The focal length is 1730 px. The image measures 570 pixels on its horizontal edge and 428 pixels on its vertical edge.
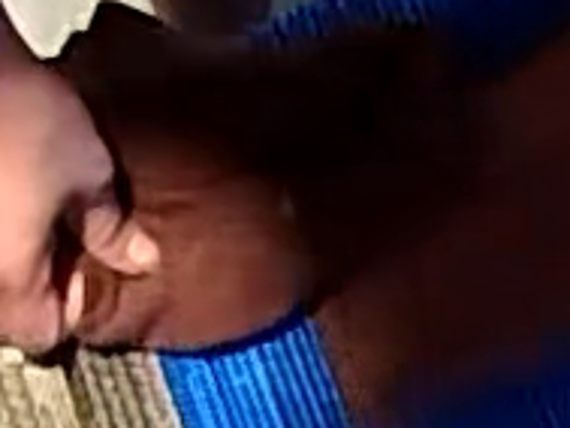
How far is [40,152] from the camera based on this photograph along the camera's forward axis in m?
0.62

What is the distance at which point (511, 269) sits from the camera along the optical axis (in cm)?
68.0

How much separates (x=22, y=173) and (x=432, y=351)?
16.9 cm

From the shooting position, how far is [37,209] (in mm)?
622

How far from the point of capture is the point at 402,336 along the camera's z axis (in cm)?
65.8

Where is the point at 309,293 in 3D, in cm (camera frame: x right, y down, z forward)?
(0.9, 3.0, 65.8)

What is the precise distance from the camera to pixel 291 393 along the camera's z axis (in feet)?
2.16

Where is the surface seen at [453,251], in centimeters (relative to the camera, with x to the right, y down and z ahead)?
(6.6, 1.5, 67.1)

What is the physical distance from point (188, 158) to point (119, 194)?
0.099 feet

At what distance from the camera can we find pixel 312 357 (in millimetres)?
660

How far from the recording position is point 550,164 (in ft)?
2.32

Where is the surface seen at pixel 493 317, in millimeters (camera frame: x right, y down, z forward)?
(81, 40, 670)

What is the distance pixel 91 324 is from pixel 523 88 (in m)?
0.21

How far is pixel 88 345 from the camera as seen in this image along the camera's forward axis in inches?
25.70

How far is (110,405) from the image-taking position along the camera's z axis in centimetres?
65.8
